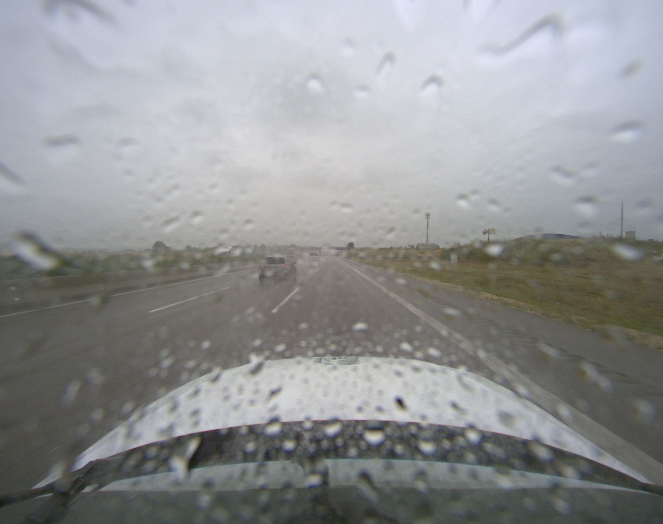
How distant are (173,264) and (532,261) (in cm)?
3288

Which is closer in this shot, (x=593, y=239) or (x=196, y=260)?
(x=196, y=260)

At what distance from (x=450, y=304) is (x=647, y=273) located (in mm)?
17001

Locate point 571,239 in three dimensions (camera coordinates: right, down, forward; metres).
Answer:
(27.84, -2.56, 31.72)

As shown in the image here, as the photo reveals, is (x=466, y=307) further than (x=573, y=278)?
No

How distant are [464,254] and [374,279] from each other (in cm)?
4258

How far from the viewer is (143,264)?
15376mm

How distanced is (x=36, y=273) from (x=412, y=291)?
13735 mm

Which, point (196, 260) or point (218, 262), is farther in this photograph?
point (218, 262)

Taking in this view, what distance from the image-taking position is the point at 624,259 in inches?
895

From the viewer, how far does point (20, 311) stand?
777 centimetres

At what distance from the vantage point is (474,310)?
721 centimetres

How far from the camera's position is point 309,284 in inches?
546

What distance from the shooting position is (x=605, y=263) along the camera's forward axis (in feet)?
70.1

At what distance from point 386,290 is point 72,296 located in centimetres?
1213

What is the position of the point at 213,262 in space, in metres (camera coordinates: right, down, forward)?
(-10.03, 0.07, 23.52)

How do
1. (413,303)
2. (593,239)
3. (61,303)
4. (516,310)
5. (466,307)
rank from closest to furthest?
(516,310) < (466,307) < (413,303) < (61,303) < (593,239)

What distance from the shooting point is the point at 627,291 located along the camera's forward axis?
9.62 meters

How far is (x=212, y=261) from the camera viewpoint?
23869mm

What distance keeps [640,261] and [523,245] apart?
1485cm

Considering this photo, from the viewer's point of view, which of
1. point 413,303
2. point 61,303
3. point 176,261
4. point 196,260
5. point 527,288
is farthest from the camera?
point 196,260

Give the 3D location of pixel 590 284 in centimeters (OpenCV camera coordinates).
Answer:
(1037, 88, 1100)

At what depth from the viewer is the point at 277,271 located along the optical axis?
538 inches
